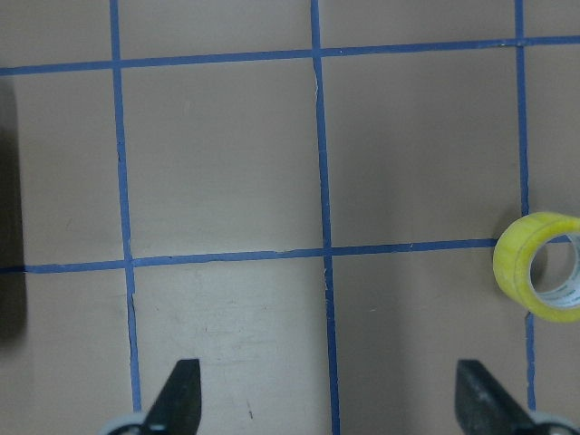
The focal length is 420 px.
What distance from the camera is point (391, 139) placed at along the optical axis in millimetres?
507

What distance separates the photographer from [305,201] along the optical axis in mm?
510

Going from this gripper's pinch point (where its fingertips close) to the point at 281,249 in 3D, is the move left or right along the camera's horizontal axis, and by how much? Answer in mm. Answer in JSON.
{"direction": "left", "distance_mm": 27}

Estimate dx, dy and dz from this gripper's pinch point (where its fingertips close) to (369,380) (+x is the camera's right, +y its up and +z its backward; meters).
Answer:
(0.081, -0.142, -0.355)

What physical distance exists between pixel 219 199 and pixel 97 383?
27.4cm

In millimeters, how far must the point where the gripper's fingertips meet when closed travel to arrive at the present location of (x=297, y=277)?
352

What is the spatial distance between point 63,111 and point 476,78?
0.500 meters

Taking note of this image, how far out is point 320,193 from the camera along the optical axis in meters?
0.510

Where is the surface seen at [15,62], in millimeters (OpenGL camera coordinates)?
(-337, 188, -505)

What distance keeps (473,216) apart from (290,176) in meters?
0.228

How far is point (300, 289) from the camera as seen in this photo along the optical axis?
0.513m

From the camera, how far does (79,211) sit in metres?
0.511

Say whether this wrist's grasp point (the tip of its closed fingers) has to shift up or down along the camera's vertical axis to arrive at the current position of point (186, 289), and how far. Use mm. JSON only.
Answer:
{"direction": "down", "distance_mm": 31}

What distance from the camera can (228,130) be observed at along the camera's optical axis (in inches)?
19.99

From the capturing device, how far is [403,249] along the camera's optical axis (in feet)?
1.676

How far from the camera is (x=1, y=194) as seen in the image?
0.510 metres

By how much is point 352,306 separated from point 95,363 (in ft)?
1.066

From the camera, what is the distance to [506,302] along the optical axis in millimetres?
513

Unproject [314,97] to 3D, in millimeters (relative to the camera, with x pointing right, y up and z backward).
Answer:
(25, 144, -506)

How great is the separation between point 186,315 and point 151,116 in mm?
246

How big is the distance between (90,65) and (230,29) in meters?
0.175

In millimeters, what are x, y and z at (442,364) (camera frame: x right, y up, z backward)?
(182, -182, -514)
